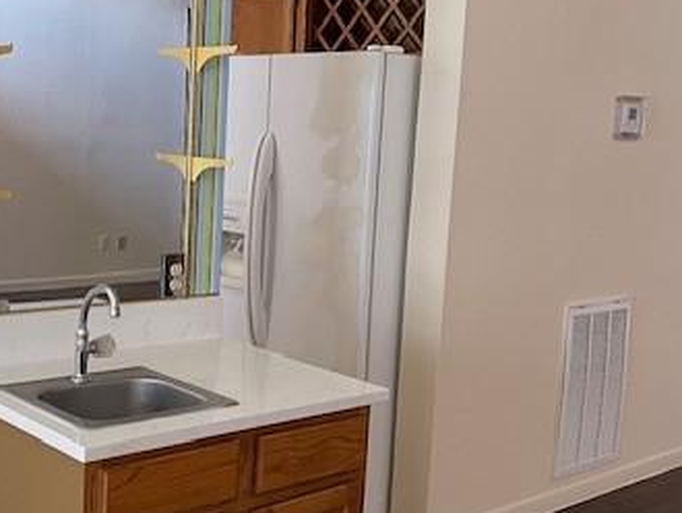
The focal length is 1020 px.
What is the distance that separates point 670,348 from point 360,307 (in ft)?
5.84

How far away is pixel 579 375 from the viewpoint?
160 inches

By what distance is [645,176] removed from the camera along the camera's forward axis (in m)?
4.25

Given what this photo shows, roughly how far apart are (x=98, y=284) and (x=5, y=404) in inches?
22.4

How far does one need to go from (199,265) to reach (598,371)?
206cm

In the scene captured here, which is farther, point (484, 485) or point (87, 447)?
point (484, 485)

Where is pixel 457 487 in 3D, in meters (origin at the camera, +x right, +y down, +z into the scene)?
(0.41, 0.81, 3.65)

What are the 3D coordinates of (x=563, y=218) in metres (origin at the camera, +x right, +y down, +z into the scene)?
(0.82, -0.14, 3.88)

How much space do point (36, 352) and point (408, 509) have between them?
1.69m

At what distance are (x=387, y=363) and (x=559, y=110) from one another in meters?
1.11

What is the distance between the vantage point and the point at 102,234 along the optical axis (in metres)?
2.57

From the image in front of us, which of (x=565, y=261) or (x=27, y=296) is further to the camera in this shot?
(x=565, y=261)

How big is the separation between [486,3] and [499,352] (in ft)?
3.97

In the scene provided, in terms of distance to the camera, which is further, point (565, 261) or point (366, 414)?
point (565, 261)

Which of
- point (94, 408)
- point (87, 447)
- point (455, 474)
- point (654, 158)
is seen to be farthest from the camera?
point (654, 158)

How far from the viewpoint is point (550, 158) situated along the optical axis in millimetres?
3777

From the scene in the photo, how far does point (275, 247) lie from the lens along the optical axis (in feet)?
11.9

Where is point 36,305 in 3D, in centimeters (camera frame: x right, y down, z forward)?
(-73, 12, 239)

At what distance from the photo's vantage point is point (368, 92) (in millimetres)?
3437

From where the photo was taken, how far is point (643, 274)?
4.35 m

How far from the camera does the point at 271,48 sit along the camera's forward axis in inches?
231

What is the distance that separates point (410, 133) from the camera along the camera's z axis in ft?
11.7

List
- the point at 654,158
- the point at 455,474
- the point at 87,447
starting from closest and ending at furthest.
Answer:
the point at 87,447, the point at 455,474, the point at 654,158
